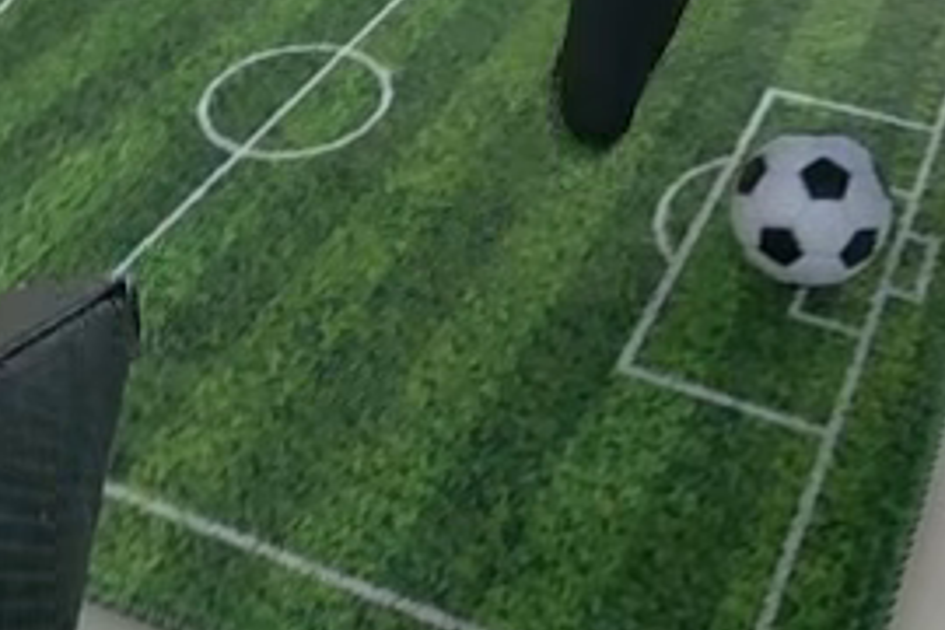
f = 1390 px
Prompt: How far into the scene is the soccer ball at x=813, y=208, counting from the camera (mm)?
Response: approx. 191 mm

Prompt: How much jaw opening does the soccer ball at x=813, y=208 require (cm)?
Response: approx. 2.3 cm

